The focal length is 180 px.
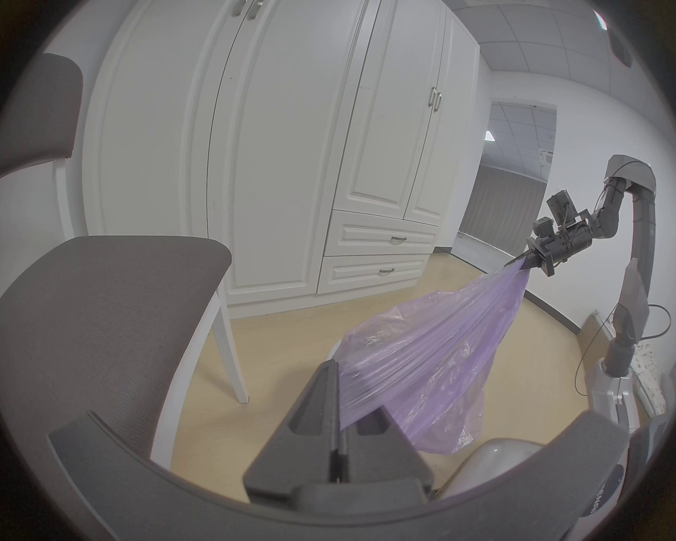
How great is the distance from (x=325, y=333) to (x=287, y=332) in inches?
5.99

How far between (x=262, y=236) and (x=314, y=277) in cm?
27.5

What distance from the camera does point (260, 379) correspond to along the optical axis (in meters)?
0.469

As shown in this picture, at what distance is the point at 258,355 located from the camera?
0.543 metres

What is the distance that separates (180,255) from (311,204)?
466 millimetres

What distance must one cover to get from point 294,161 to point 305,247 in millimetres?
293

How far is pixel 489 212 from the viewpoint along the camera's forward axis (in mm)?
4682

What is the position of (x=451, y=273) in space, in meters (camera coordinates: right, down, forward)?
(1.177, 0.021, 1.706)

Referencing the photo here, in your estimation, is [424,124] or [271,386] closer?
[271,386]

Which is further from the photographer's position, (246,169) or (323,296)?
(323,296)

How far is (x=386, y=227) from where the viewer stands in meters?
0.798

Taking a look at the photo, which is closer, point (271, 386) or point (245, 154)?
point (245, 154)

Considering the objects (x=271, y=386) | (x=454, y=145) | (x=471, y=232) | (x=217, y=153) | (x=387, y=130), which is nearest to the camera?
(x=217, y=153)

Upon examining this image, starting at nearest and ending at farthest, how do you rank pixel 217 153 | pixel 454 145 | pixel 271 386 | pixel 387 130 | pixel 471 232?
1. pixel 217 153
2. pixel 271 386
3. pixel 387 130
4. pixel 454 145
5. pixel 471 232

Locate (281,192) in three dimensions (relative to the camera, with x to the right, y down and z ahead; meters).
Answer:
(-0.170, -0.240, 0.514)

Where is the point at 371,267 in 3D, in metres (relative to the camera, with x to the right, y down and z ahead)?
(0.165, -0.019, 0.885)

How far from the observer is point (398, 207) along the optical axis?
31.03 inches

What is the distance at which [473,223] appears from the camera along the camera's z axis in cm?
505.7

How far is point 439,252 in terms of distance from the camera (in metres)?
2.365

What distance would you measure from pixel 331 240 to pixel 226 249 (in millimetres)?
488

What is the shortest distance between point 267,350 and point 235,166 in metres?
0.578

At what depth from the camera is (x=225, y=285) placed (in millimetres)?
565

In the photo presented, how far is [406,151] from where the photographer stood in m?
0.656
